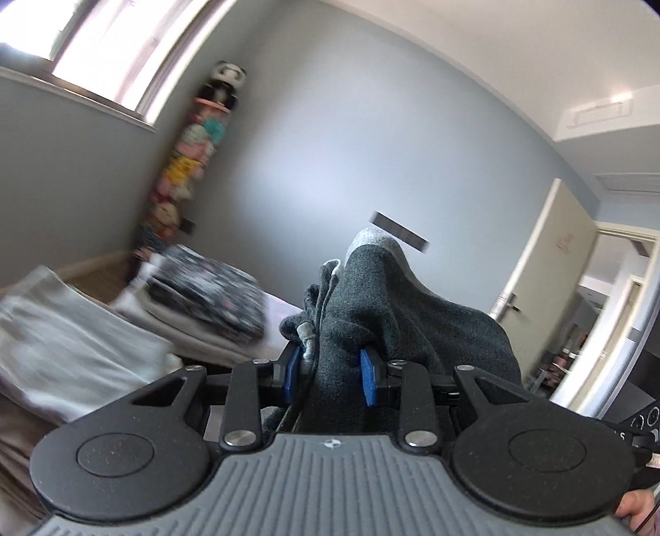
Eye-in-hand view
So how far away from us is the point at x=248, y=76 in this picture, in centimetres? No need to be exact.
~178 centimetres
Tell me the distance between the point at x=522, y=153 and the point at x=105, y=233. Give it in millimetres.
~2987 millimetres
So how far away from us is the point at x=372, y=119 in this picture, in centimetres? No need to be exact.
~191 centimetres
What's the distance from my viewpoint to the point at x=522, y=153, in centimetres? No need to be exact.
~198 centimetres
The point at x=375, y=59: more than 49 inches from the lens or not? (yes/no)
yes
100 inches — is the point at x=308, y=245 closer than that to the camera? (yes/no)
yes
